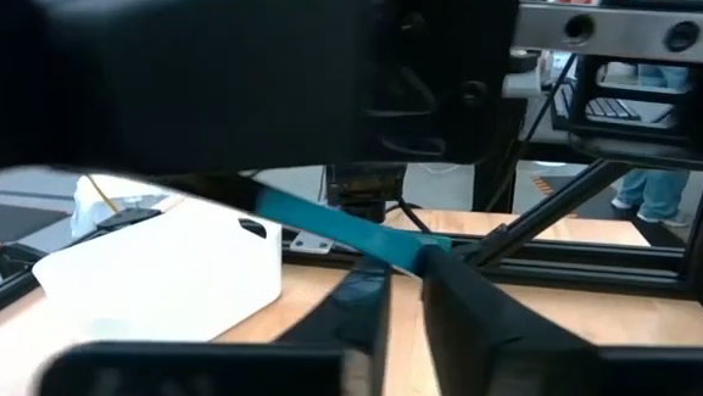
farther from viewpoint pixel 579,18 vs pixel 66,227: Pixel 66,227
d(pixel 474,129, pixel 55,235): 2.983 metres
camera range to pixel 464,285: 0.078 metres
proximity winner pixel 55,235 vs pixel 512,105: Pixel 512,105
pixel 474,129 distance from viewpoint: 0.090 metres
pixel 66,227 → pixel 512,105 length: 2.773 metres
direct distance pixel 464,285–pixel 579,18: 0.067 metres
pixel 580,202 z-depth: 0.358 metres
